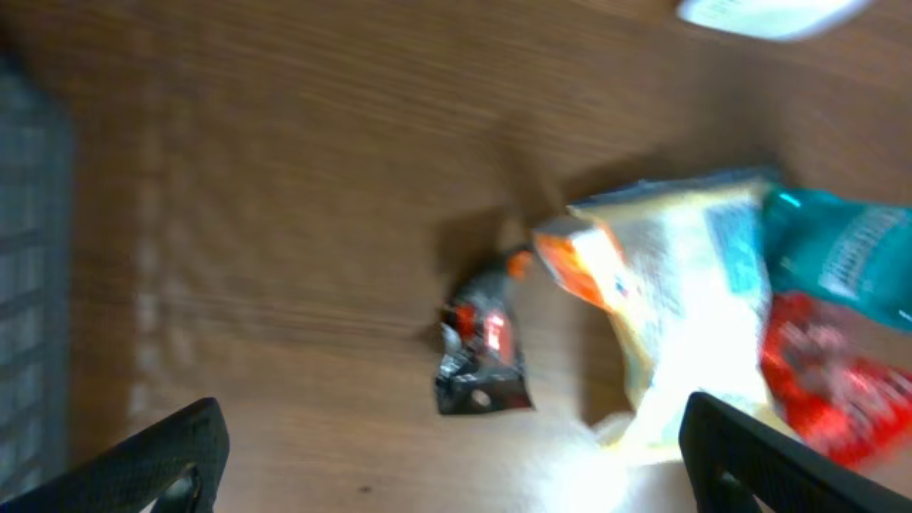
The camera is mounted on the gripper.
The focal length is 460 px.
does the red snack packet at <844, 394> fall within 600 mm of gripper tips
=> Yep.
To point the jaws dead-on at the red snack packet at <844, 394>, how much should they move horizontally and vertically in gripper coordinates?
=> Right: 278 mm; down: 160 mm.
